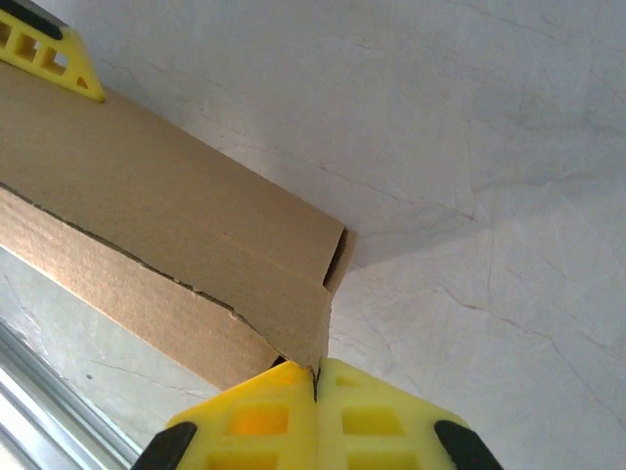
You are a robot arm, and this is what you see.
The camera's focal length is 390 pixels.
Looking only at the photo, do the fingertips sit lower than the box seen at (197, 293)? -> Yes.
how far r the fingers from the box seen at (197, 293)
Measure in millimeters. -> Around 37 mm to the box seen at (197, 293).
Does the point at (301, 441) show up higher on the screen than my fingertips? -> No.
